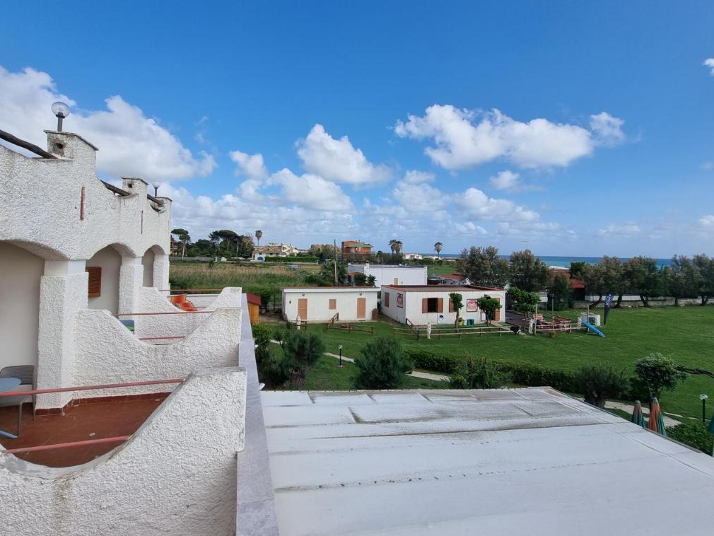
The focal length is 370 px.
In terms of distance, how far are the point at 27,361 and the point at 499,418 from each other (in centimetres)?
602

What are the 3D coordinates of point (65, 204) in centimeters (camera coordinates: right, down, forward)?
(-352, -77, 420)

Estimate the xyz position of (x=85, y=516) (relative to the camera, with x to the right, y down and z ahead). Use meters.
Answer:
(-1.65, 1.50, 2.17)

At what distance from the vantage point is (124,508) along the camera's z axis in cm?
223

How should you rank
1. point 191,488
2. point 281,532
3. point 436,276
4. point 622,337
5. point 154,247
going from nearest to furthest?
point 281,532 → point 191,488 → point 154,247 → point 622,337 → point 436,276

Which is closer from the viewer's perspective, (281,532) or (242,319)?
(281,532)

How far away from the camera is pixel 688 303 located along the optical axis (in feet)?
149

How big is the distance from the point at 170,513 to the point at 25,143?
13.1ft

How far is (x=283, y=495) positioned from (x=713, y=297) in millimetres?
62235

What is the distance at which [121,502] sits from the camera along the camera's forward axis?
2214 mm

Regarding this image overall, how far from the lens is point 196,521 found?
7.79 feet

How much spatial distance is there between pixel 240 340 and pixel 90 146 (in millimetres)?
3320

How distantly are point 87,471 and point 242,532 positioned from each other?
1194 mm

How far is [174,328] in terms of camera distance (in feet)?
22.4

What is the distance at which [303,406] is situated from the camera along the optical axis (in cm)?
397

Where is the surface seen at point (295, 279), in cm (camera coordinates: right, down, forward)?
(-697, 127, 4028)

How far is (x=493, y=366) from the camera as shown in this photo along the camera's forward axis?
12610 mm

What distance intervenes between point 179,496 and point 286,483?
2.22ft

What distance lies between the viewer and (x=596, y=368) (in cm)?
1278

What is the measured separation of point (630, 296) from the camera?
46.5 meters

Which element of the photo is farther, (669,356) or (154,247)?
(669,356)

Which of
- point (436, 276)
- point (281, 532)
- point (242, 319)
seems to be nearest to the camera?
point (281, 532)

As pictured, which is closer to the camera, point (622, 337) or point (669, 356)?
point (669, 356)
